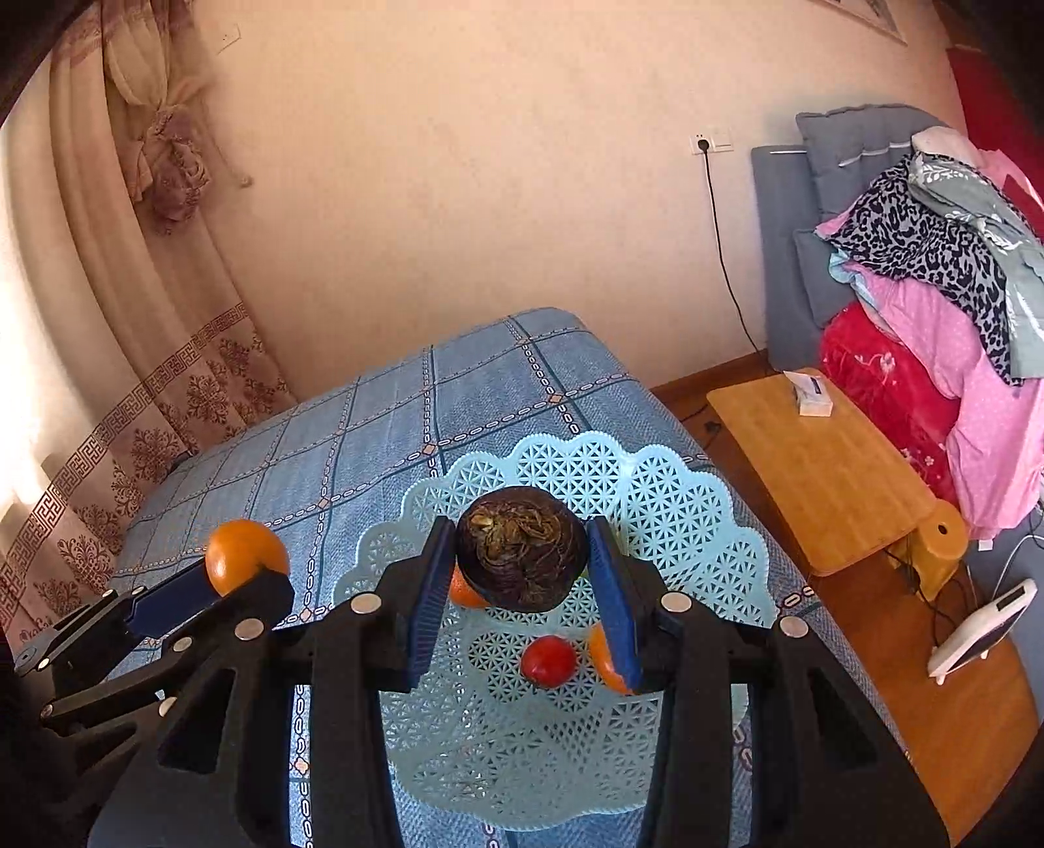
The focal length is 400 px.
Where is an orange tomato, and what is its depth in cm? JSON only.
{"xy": [241, 546], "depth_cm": 11.4}
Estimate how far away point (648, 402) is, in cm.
33.6
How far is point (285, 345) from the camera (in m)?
1.12
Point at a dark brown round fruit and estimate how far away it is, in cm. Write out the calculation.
Position in the image: (520, 540)
Endpoints: (465, 511), (572, 584)
Apparent size = sqrt((572 - 465)**2 + (584 - 511)**2) = 130 px
True size ~ 3.9 cm
Depth = focal length * true size / apparent size = 400 * 3.9 / 130 = 12.0 cm
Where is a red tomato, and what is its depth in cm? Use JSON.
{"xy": [549, 661], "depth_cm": 16.7}
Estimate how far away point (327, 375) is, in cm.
120.2
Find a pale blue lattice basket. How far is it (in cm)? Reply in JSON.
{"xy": [491, 746], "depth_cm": 14.7}
